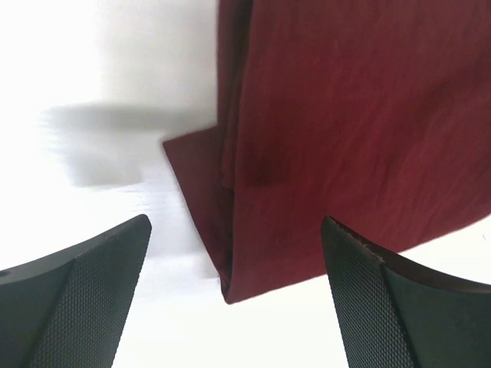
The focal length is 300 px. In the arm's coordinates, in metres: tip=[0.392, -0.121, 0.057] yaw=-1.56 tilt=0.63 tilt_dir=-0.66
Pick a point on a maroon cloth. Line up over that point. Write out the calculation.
Maroon cloth: pixel (355, 103)
Going straight down, the gripper lands at: (207, 189)
Offset right in the picture: about 0.096 m
Offset up in the picture: about 0.048 m
Picture right, in the arm's axes = (cos(yaw), sin(yaw)) = (cos(-1.56), sin(-1.56)) = (0.011, -1.000)
Picture up, in the arm's axes = (-sin(yaw), cos(yaw)) = (1.000, 0.011)
Move = offset right * picture right + offset up * picture up = 0.096 * (0.011, -1.000) + 0.048 * (1.000, 0.011) = (0.049, -0.095) m
Goal = tip + move = (0.392, -0.121) + (0.049, -0.095) = (0.441, -0.216) m
Distance to move = sqrt(0.049^2 + (-0.095)^2) = 0.107 m
Lined up before the move (within 0.02 m)? 0.107 >= 0.02, so no
